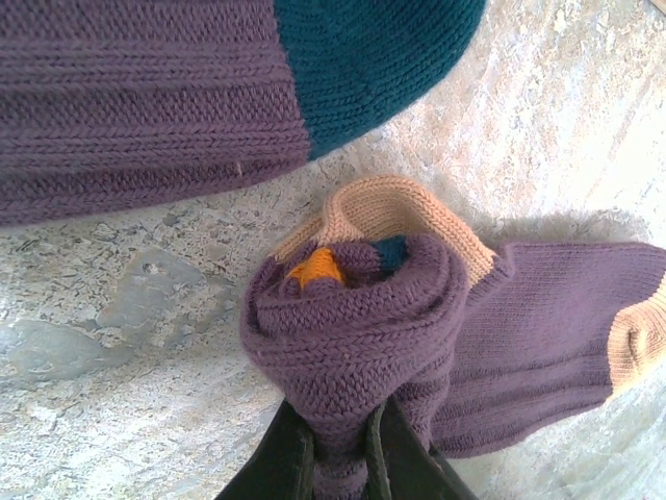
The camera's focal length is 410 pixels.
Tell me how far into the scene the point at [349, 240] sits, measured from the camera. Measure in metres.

It's 0.098 metres away.

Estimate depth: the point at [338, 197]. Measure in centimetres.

The point at [338, 197] sits about 9.8 centimetres away.

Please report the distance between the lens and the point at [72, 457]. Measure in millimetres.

96 millimetres.

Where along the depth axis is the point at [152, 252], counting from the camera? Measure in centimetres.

I'd say 8.6 centimetres.

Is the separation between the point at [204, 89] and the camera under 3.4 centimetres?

no

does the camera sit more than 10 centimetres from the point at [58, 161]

no

